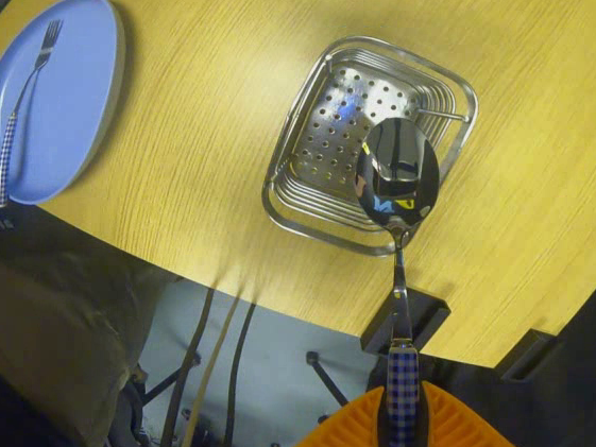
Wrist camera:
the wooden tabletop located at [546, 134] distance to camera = 22.2 cm
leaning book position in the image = not in view
